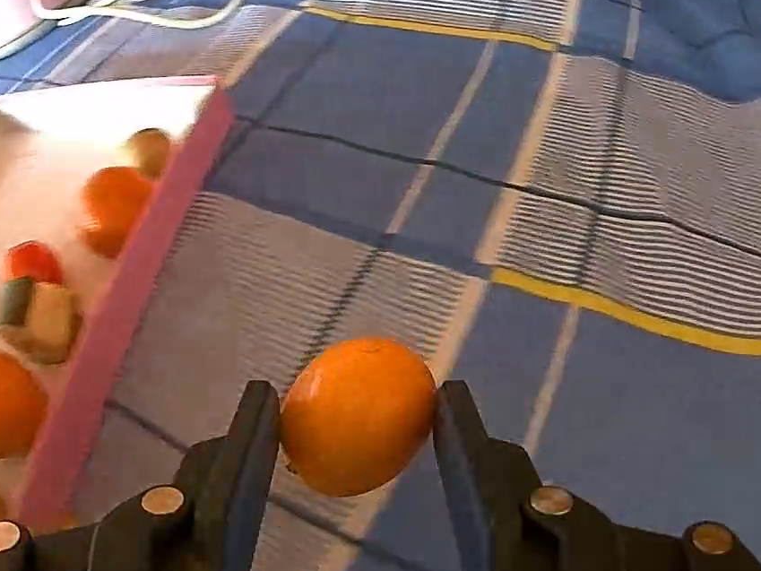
What 3D move in camera directions (left/right, up/down, forward/back) takes the pink-rimmed shallow tray located at (0,186) to the position of the tomato located at (30,259)? -> 2.9 inches right, then 1.6 inches down, then 2.9 inches back
Quick one: the orange located at (358,409) narrower than 2 inches? -> yes
right or left: where does the orange located at (358,409) have to go to get to the pink-rimmed shallow tray located at (0,186)? -> left
